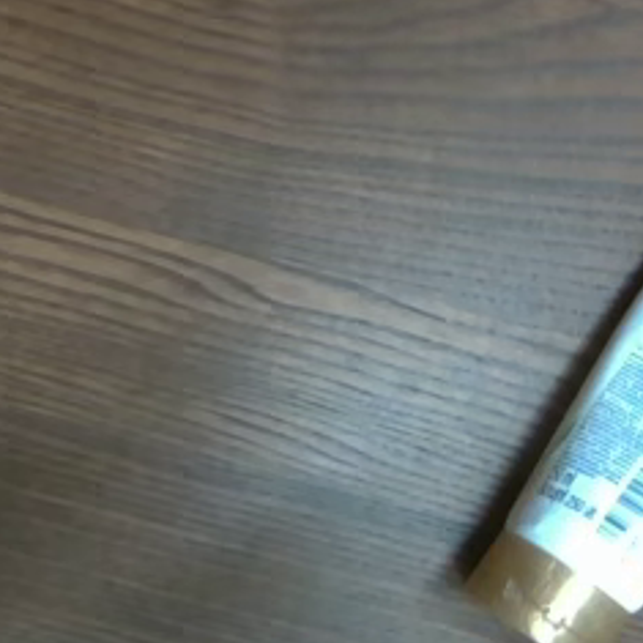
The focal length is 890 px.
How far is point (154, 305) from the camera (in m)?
0.311
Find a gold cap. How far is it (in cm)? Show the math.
Position in the image: (523, 584)
Opposite edges: (526, 635), (570, 569)
Size in pixels = √((570 - 526)² + (635 - 569)²) = 79 px
Actual size ≈ 2.4 cm
Depth = focal length · actual size / size in pixels = 890 · 2.4 / 79 = 27.0 cm
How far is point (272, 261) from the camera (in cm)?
31.2
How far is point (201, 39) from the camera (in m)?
0.312
